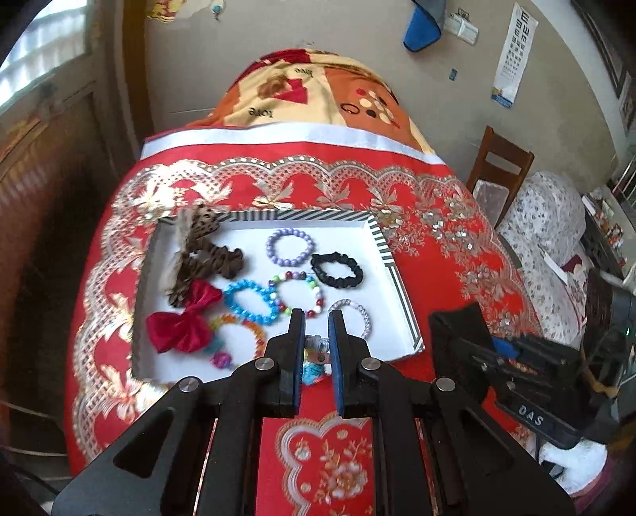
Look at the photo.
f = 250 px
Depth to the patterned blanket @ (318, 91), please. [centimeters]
48.9 cm
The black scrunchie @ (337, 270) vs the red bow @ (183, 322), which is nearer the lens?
the red bow
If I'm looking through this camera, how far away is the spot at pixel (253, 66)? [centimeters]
50.6 cm
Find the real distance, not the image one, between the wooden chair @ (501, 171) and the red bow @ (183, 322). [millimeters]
1259 mm
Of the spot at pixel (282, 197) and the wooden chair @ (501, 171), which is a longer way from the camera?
the wooden chair @ (501, 171)
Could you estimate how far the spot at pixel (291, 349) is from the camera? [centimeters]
8.7 cm
